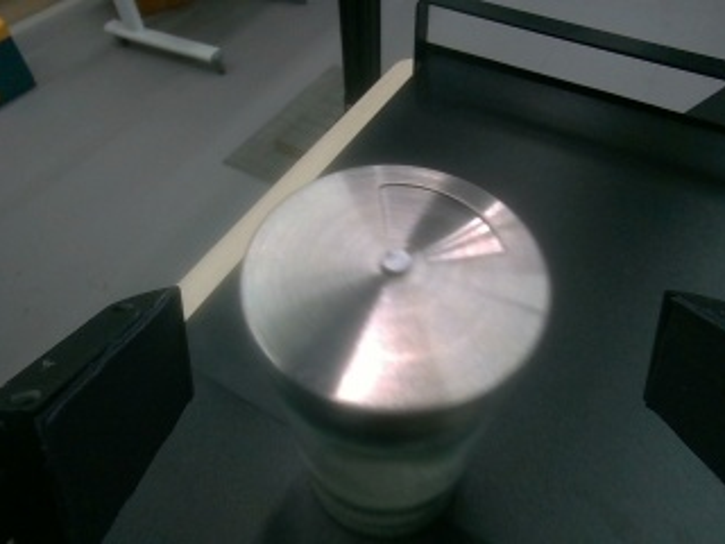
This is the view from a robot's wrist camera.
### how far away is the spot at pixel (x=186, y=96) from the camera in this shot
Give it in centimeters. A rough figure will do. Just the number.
179

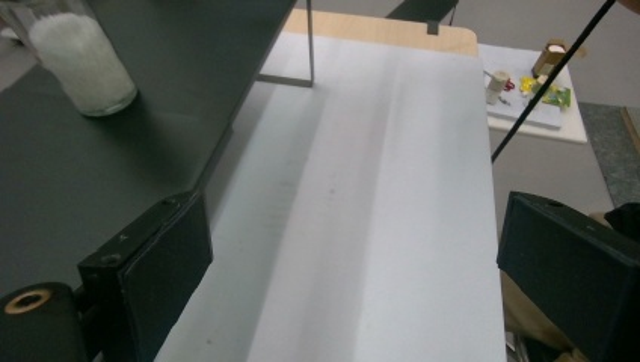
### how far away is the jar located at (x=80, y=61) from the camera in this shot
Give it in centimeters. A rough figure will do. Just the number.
24

